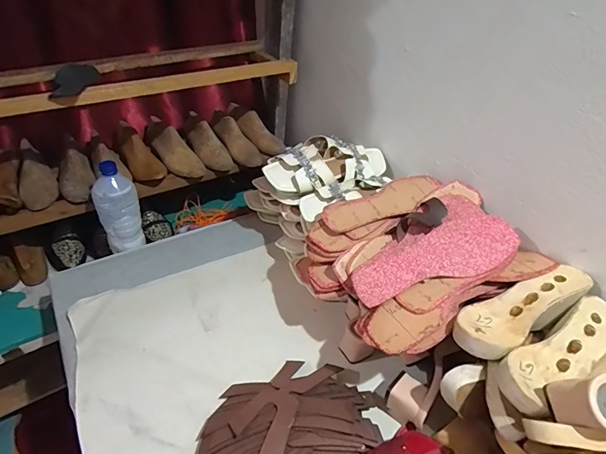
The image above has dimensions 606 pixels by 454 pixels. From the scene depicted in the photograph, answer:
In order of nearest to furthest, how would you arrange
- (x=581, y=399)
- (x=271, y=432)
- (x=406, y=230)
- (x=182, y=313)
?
(x=581, y=399), (x=271, y=432), (x=406, y=230), (x=182, y=313)

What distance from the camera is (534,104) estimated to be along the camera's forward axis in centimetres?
60.4

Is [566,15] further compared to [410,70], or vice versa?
[410,70]

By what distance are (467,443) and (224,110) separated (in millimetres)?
1025

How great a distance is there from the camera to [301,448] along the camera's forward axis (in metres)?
0.521

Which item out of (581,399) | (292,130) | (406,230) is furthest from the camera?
(292,130)

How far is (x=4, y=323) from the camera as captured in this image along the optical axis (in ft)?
2.767

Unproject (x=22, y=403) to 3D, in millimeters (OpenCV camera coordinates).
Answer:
(-806, 509, 1099)

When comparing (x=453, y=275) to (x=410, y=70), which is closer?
(x=453, y=275)

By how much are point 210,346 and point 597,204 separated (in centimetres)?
64.2

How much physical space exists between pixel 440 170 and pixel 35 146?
3.240ft

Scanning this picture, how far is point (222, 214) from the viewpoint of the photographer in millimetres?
1147

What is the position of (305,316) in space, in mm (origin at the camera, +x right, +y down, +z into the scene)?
(5, 172, 746)

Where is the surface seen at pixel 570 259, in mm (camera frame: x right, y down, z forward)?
(407, 49, 592)

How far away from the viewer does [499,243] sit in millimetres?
586

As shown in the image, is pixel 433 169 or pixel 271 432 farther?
pixel 433 169

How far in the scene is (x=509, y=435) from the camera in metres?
0.465

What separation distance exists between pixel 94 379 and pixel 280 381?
29.6 centimetres

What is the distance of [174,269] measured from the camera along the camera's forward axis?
0.802 meters

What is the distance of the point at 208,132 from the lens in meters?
1.022

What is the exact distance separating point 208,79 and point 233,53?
230mm

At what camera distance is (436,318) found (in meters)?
0.533

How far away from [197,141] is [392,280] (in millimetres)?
678
